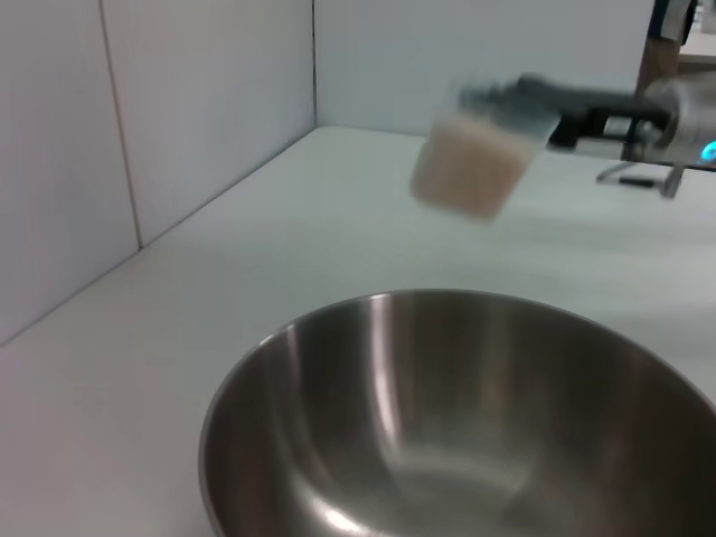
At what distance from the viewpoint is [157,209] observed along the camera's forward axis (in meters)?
0.635

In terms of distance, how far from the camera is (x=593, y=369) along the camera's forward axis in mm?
358

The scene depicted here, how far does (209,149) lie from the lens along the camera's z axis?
702 millimetres

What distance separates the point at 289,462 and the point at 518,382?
135 mm

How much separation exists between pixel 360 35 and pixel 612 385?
2.127ft

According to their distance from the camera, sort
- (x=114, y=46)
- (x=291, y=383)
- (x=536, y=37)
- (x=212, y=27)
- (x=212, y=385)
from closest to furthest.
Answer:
(x=291, y=383) → (x=212, y=385) → (x=114, y=46) → (x=212, y=27) → (x=536, y=37)

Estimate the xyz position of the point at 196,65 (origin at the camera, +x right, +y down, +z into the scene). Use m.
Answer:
(-0.147, -0.197, 0.654)

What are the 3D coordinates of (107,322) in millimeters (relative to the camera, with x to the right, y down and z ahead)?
(-184, 39, 521)

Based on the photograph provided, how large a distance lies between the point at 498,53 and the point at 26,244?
1.915 feet

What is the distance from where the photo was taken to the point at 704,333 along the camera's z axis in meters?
0.510

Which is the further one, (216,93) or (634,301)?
(216,93)

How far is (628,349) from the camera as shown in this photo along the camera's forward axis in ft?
1.133

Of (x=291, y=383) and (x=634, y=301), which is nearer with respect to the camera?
(x=291, y=383)

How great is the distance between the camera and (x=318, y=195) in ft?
2.416

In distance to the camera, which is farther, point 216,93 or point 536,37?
point 536,37

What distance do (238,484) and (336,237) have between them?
0.371 meters

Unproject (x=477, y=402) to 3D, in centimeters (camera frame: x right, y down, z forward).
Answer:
(7.2, 7.5, 39.1)

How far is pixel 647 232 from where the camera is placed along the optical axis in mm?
659

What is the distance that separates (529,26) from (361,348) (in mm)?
577

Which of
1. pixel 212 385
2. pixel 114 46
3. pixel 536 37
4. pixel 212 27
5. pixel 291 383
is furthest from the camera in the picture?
pixel 536 37

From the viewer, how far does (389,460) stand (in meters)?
0.383

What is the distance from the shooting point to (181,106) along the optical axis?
642 mm

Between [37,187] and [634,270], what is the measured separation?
1.592 ft
